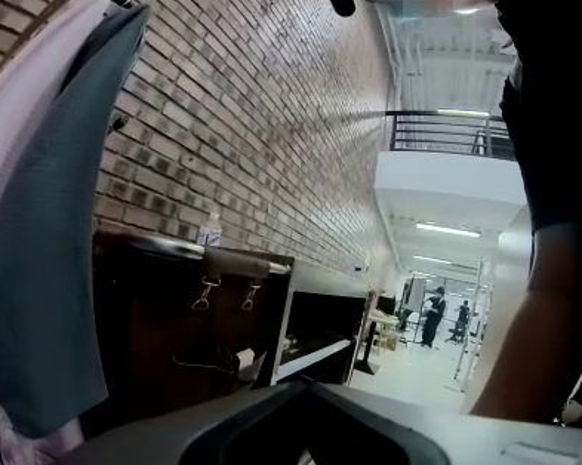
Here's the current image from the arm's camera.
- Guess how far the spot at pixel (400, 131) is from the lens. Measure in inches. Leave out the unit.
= 128.4
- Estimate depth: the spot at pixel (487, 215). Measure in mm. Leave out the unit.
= 2680
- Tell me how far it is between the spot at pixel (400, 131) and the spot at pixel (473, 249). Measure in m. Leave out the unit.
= 2.909
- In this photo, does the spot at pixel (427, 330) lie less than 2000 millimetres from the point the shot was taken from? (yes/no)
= no
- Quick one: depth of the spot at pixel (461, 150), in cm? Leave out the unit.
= 282.3
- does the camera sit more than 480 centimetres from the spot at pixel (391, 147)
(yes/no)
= no
